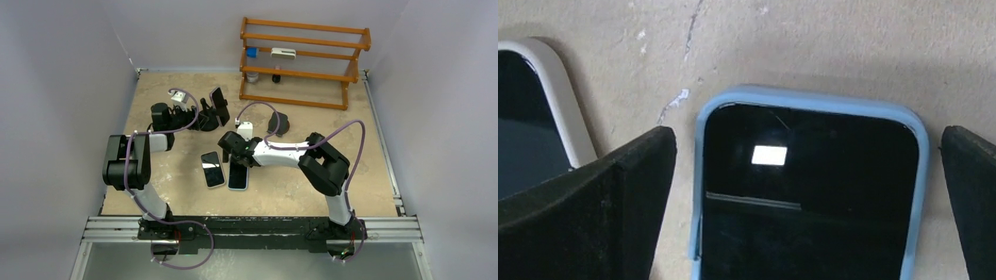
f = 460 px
### sideways offset the blue case located at [821, 101] vs gripper
[m]
0.004 m to the right

### From the tips of the fingers, how far forward along the approach axis is the blue case located at [821, 101] (m)?
Around 0.006 m

